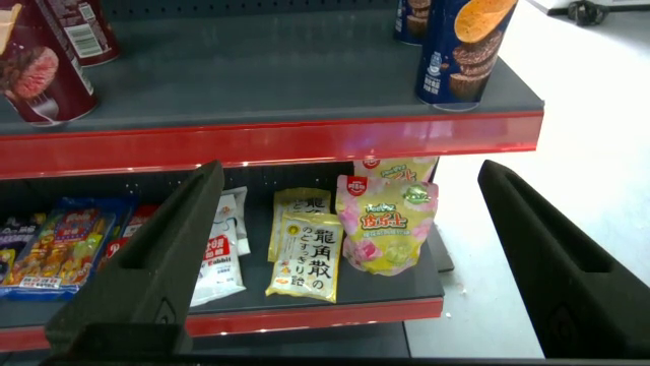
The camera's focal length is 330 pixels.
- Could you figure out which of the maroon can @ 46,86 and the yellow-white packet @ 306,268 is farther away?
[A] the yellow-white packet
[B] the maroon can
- [A]
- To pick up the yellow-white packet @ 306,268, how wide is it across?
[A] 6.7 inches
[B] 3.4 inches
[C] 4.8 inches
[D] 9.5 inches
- [C]
